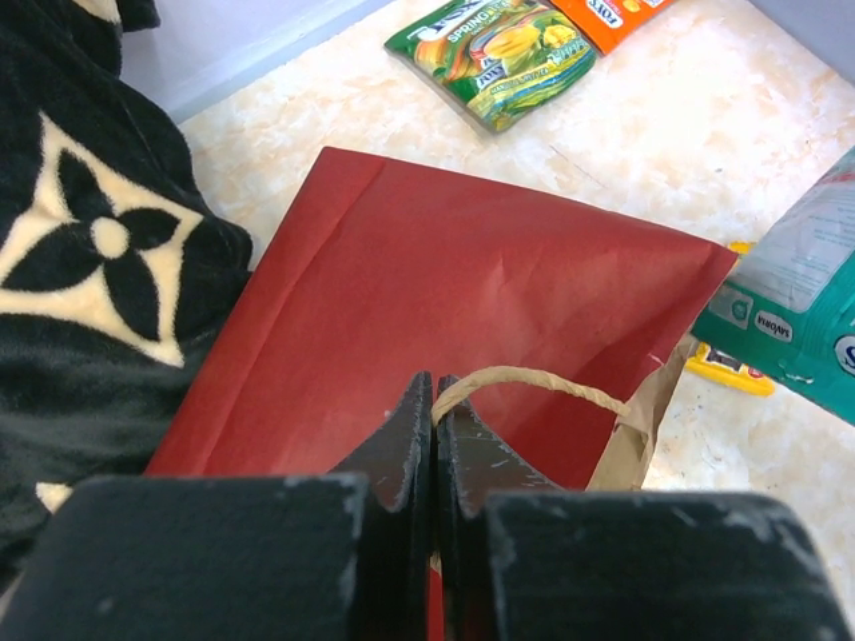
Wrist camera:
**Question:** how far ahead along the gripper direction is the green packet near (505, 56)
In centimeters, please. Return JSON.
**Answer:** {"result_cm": 39.2}

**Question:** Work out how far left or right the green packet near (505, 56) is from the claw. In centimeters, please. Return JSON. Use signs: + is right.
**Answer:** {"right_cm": 5.8}

